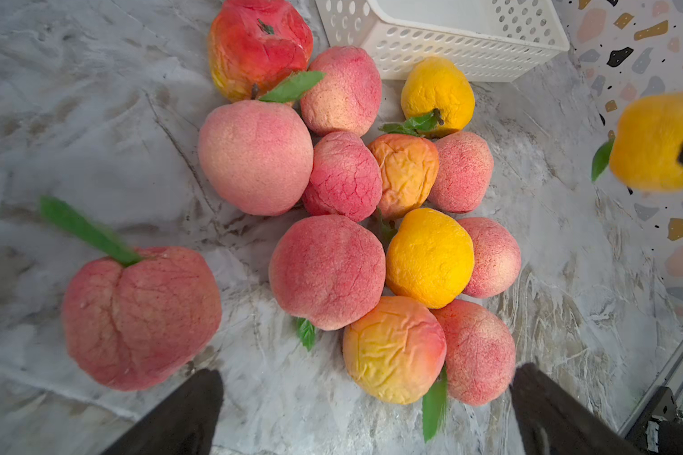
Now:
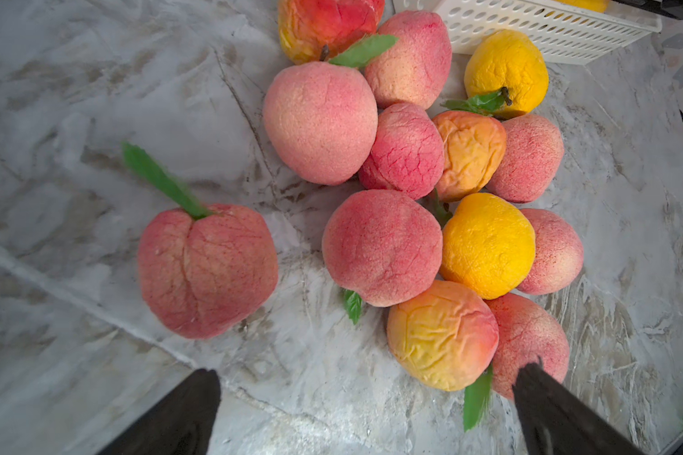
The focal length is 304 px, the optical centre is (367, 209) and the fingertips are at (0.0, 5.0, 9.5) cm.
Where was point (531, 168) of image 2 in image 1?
[465, 180]
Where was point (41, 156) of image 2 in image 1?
out of view
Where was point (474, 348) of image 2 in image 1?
[421, 358]
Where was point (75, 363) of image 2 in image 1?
out of view
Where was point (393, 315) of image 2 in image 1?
[346, 336]
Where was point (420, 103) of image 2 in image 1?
[356, 130]
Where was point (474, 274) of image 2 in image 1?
[420, 286]
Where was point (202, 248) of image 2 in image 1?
[132, 296]
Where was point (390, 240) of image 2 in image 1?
[331, 264]
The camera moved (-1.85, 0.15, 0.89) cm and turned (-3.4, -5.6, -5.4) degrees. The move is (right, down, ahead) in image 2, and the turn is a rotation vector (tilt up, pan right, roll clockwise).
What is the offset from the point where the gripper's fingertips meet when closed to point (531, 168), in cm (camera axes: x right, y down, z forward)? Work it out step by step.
In image 1: (465, 180)
Lens distortion: small
Without the rotation = (465, 180) rotated by (3.4, 5.6, 5.4) degrees = (503, 171)
Parallax in x = 503 - 531 = -28 px
Pixels from centre = 503 - 367 = 136 px
Depth = (focal length * move right - pixels from centre * move ahead) / parallax = (304 * (-1.85) - 136 * 0.89) / (-28) = (-562.4 - 121.04) / (-28) = -683.44 / (-28) = 24.4 cm
Right of the camera ≈ 13.2 cm
Down from the camera ≈ -3.1 cm
Offset = (right, down, depth) - fingertips = (13.2, -3.1, 24.4) - (0.0, 5.0, 9.5) = (13.2, -8.1, 14.9) cm
Between the fingers? no
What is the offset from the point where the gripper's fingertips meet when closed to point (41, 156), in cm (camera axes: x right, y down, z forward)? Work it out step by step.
In image 1: out of view, so can't triangulate
Estimated depth ≈ 15.7 cm
Right of the camera ≈ -16.9 cm
Down from the camera ≈ -2.6 cm
Offset = (right, down, depth) - fingertips = (-16.9, -2.6, 15.7) - (0.0, 5.0, 9.5) = (-16.9, -7.6, 6.2) cm
Between the fingers? no
